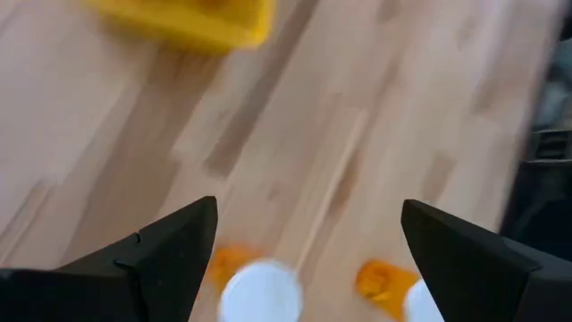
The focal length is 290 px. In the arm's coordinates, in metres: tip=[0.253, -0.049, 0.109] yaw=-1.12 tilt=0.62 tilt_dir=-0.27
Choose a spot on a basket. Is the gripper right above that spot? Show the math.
Basket: at (192, 21)
Spot straight below the gripper: (234, 203)
Error right in the image ≈ -0.041 m
Error up in the image ≈ 0.099 m
Image right, in the arm's axes = (cos(yaw), sin(yaw)) = (cos(-1.12), sin(-1.12)) = (0.436, -0.900)
Image up, in the arm's axes = (-sin(yaw), cos(yaw)) = (0.900, 0.436)
Move = error right × image right + error up × image up = -0.041 × (0.436, -0.900) + 0.099 × (0.900, 0.436) = (0.071, 0.080) m
New position = tip + move = (0.253, -0.049) + (0.071, 0.080) = (0.324, 0.031) m
Length of the move = √(0.071² + 0.080²) = 0.107 m
Lined up (within 0.02 m)? 0.107 ≥ 0.02, so no
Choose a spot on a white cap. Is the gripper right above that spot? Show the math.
White cap: at (261, 292)
Spot straight below the gripper: (234, 203)
Error right in the image ≈ 0.001 m
Error up in the image ≈ -0.047 m
Image right, in the arm's axes = (cos(yaw), sin(yaw)) = (cos(-1.12), sin(-1.12)) = (0.436, -0.900)
Image up, in the arm's axes = (-sin(yaw), cos(yaw)) = (0.900, 0.436)
Move = error right × image right + error up × image up = 0.001 × (0.436, -0.900) + (-0.047) × (0.900, 0.436) = (-0.042, -0.021) m
New position = tip + move = (0.253, -0.049) + (-0.042, -0.021) = (0.211, -0.070) m
Length of the move = √((-0.042)² + (-0.021)²) = 0.047 m
Lined up (within 0.02 m)? 0.047 ≥ 0.02, so no
